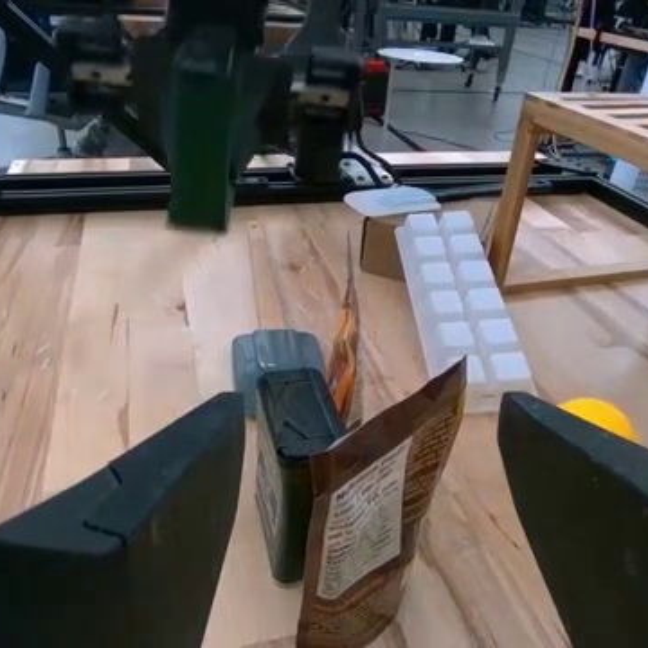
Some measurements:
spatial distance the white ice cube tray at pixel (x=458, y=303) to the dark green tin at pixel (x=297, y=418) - 0.207 m
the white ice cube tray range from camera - 0.413 m
